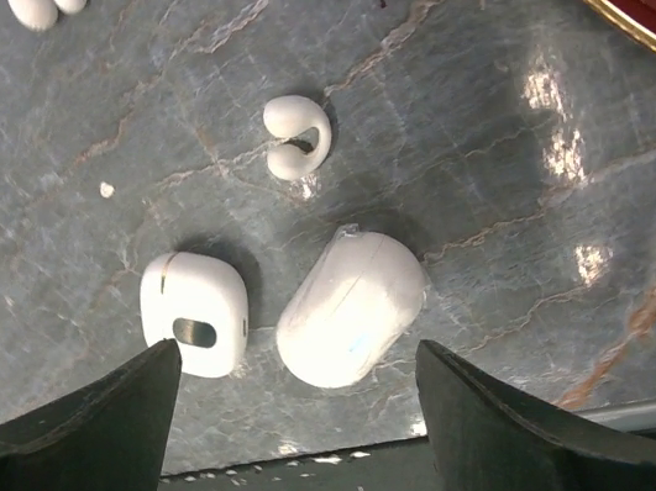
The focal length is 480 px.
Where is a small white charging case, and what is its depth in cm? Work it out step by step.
Location: (192, 294)
Edges: (141, 314), (247, 314)
Size in pixels = 247 - 141 = 106 px
Actual size ≈ 4.4 cm
Distance from the camera = focal length * actual size / size in pixels = 480 * 4.4 / 106 = 19.9 cm
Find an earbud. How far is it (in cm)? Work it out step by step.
Location: (288, 115)
Edges: (294, 95), (302, 177)
Size in pixels = sqrt((302 - 294)^2 + (177 - 95)^2) = 82 px
Actual size ≈ 2.7 cm
Distance from the camera = focal length * actual size / size in pixels = 480 * 2.7 / 82 = 15.8 cm
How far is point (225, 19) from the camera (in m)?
0.161
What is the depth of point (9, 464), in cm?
6.1
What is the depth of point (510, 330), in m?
0.177
